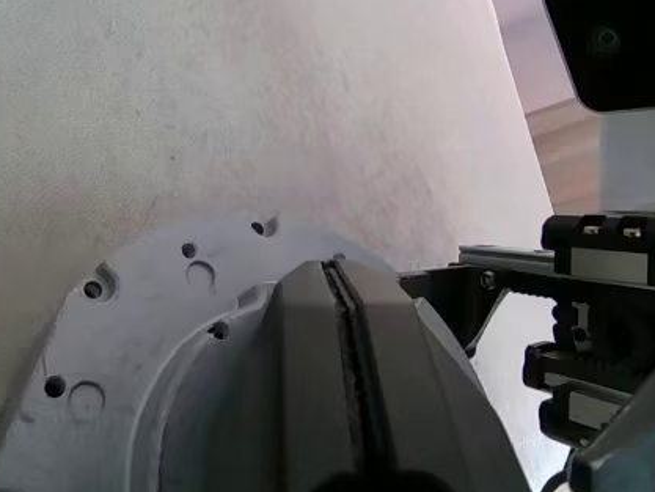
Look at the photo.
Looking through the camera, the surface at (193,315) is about 0.121 meters away.
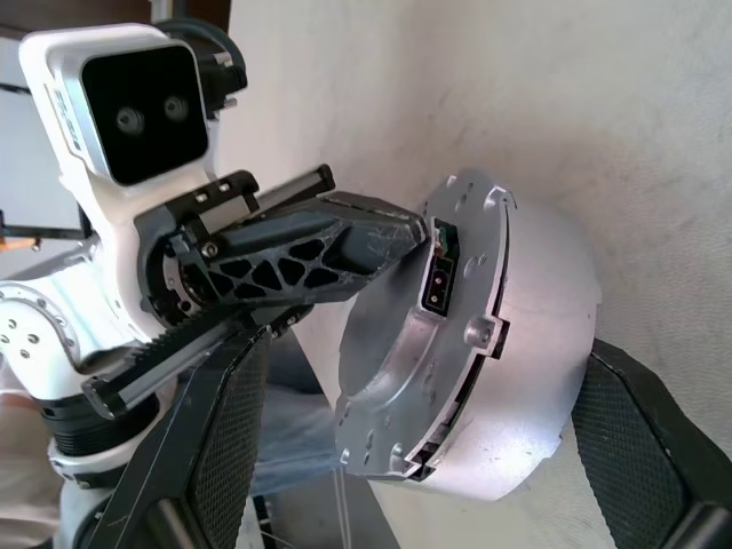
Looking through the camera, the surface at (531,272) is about 0.084 meters away.
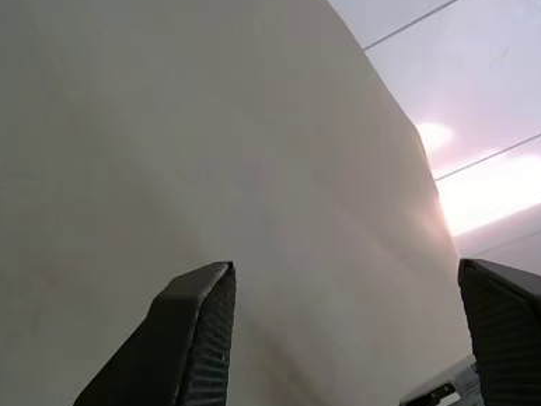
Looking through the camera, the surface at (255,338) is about 0.241 meters away.
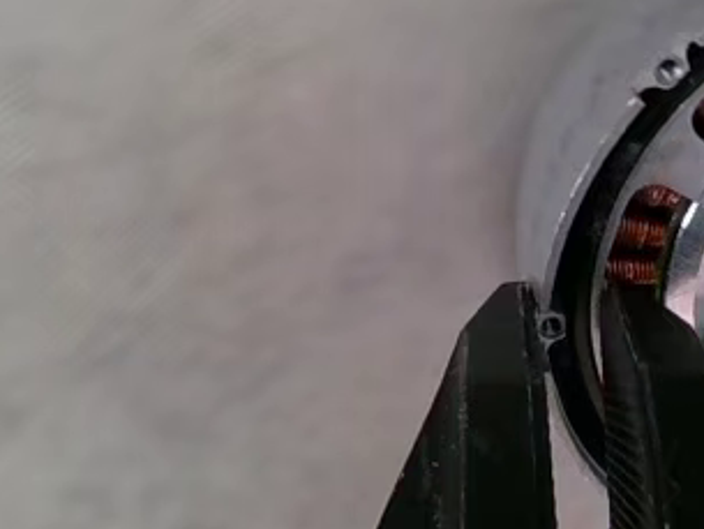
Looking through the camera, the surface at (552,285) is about 0.098 meters away.
